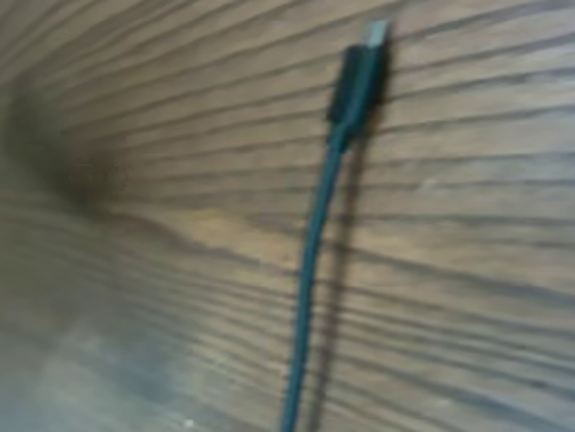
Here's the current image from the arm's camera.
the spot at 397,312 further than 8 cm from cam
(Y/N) Y
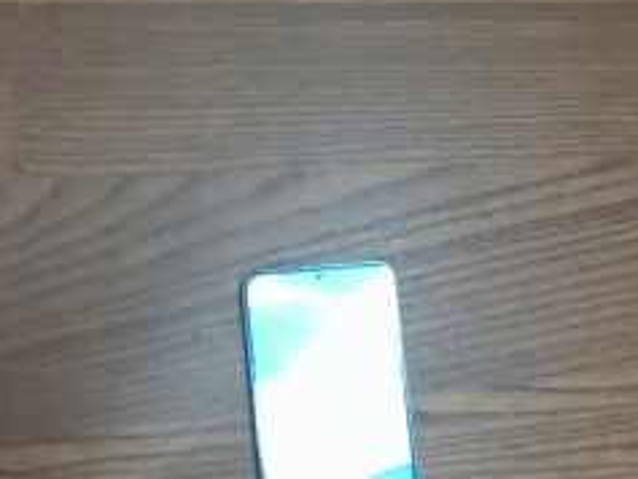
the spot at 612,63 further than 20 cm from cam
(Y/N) Y
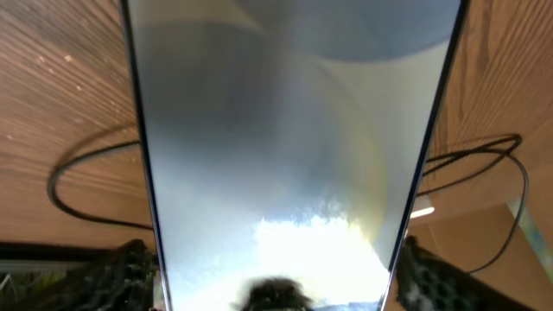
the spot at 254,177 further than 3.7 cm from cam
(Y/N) Y
